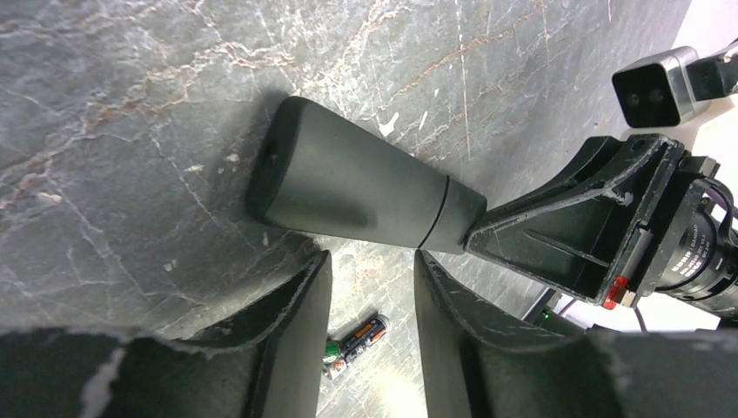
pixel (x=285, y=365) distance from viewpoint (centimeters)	7.2
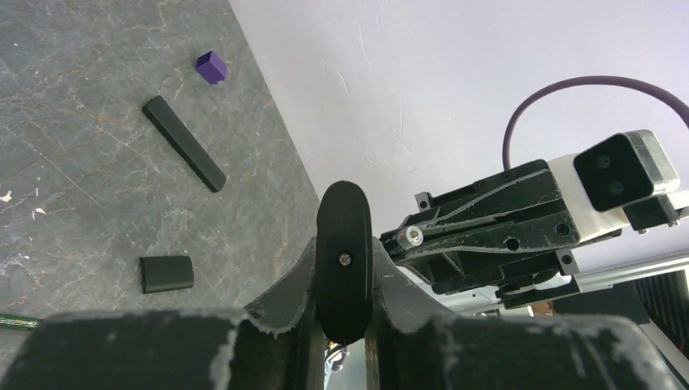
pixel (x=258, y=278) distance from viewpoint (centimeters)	56.0
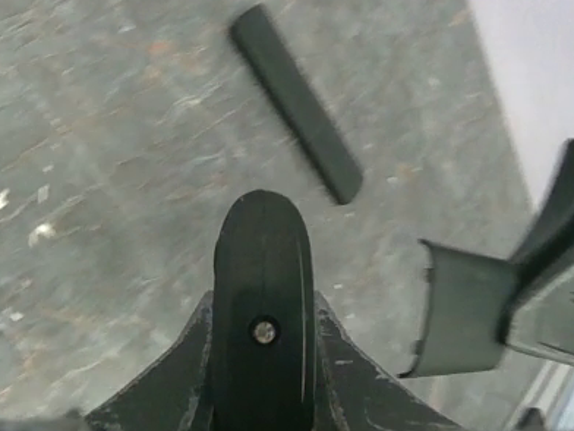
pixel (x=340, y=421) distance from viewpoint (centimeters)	7.7
